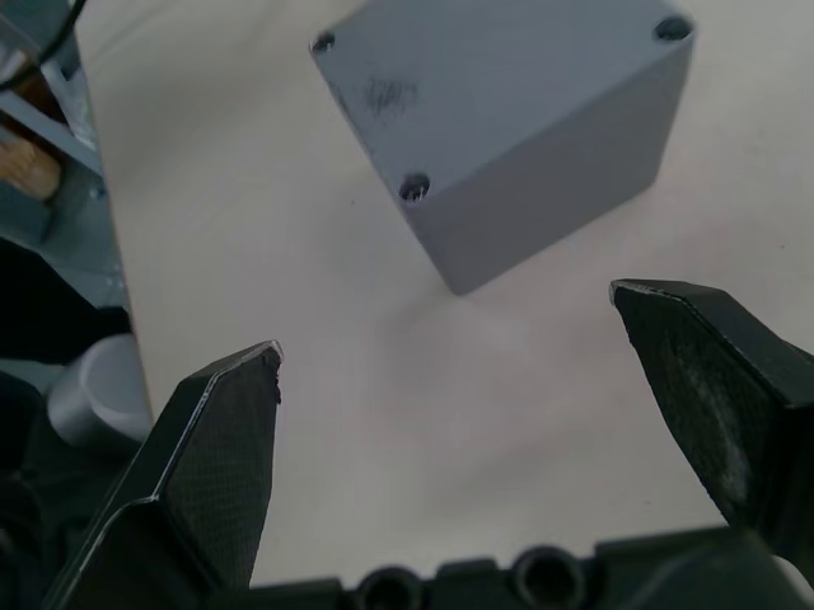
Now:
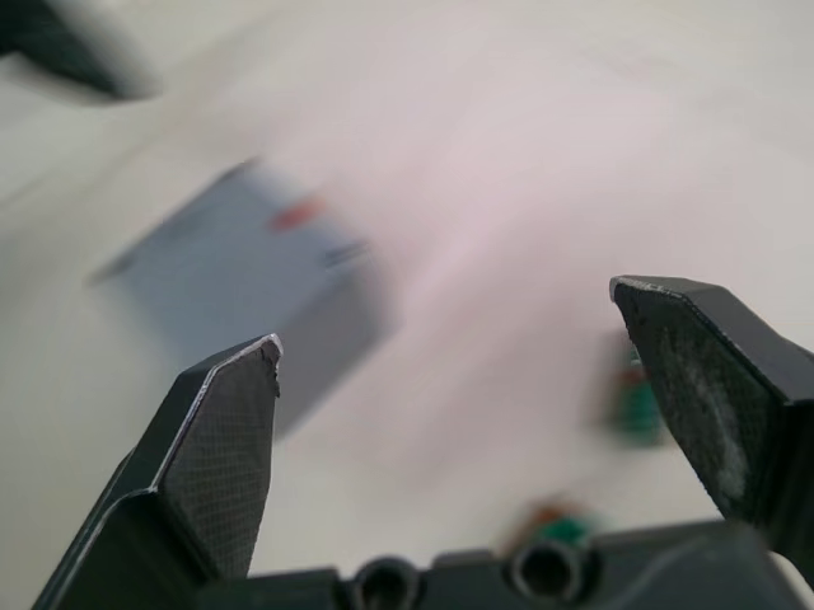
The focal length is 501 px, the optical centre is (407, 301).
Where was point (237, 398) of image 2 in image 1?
on the gripper
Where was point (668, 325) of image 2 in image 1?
on the gripper
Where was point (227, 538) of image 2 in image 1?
on the gripper
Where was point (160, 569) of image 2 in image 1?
on the gripper
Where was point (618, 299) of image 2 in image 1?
on the gripper
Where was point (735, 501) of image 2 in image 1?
on the gripper
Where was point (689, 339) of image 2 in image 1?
on the gripper
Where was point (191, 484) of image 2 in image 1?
on the gripper
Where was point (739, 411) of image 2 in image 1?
on the gripper
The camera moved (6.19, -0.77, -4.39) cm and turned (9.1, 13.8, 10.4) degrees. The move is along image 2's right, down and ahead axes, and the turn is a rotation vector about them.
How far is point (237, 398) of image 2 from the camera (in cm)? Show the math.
Same point in image 1: it moves with the camera, so can't triangulate
Estimated depth ≈ 8.1 cm
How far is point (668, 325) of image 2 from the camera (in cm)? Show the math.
Same point in image 1: it moves with the camera, so can't triangulate
Estimated depth ≈ 8.1 cm
